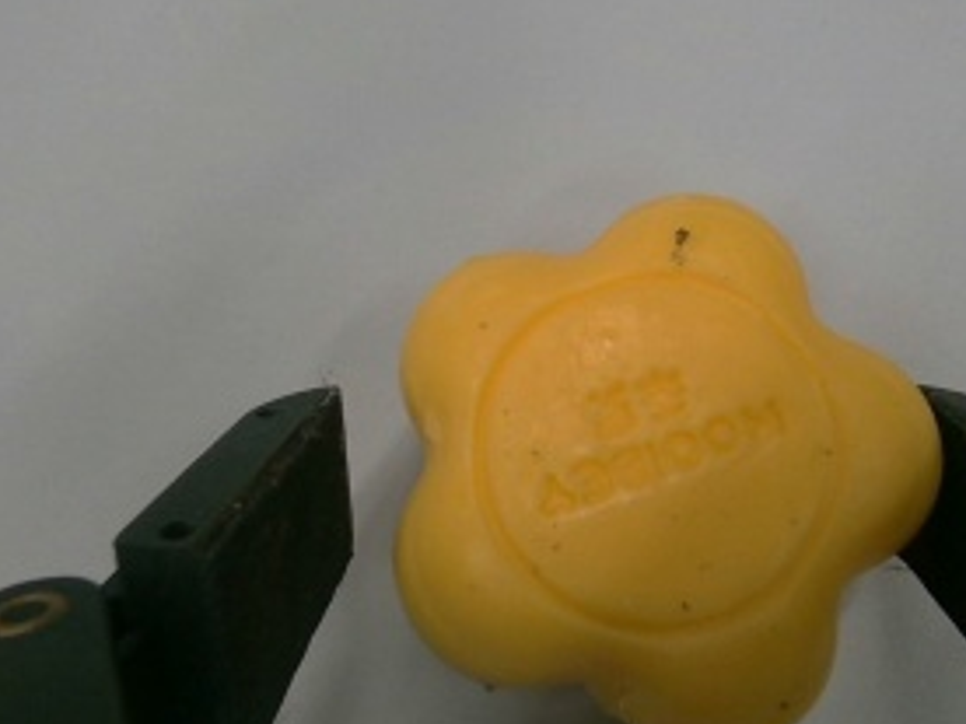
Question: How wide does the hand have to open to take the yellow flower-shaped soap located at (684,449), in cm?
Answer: 5.7 centimeters.

